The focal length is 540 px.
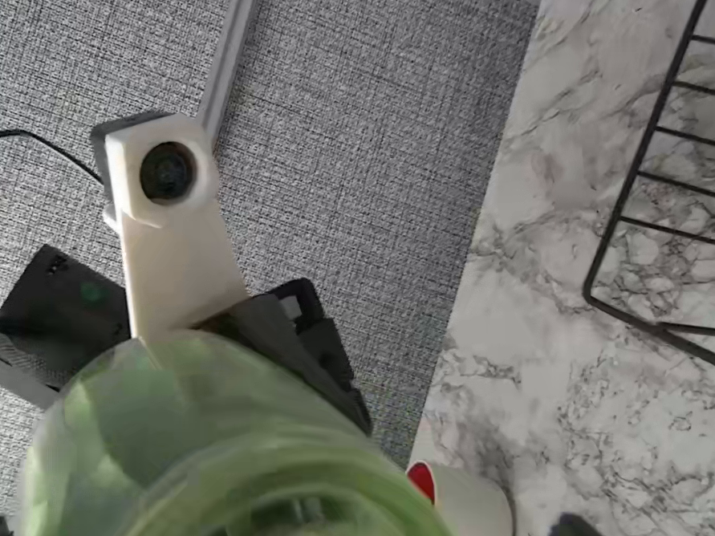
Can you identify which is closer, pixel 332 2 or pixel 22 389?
pixel 22 389

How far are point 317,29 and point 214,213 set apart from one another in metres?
0.629

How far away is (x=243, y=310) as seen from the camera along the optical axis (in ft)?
0.629

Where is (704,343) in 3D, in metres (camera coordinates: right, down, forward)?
(0.229, 0.047, 0.405)

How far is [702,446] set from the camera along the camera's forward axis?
38.8 cm

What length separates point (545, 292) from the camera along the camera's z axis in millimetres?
582

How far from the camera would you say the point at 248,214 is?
0.746m

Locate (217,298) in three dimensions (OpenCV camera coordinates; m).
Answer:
(-0.057, 0.011, 0.206)

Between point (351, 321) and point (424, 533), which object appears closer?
point (424, 533)

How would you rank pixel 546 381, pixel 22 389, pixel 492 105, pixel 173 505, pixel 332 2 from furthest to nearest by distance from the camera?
pixel 492 105 → pixel 332 2 → pixel 546 381 → pixel 22 389 → pixel 173 505

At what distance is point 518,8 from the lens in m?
0.827

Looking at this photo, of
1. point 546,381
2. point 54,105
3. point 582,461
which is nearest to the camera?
point 582,461

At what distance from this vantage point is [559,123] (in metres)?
0.635

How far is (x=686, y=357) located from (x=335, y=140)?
0.496 meters

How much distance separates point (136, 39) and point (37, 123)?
0.558 feet

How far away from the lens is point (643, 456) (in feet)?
1.402

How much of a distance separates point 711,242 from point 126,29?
67.9 cm

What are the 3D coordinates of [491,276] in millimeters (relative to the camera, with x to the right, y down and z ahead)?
(154, 8, 681)

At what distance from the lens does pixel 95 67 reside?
26.44 inches

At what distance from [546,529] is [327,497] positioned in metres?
0.476

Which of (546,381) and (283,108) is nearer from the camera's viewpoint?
(546,381)

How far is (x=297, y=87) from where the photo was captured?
750mm

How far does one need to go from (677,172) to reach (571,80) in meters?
0.212
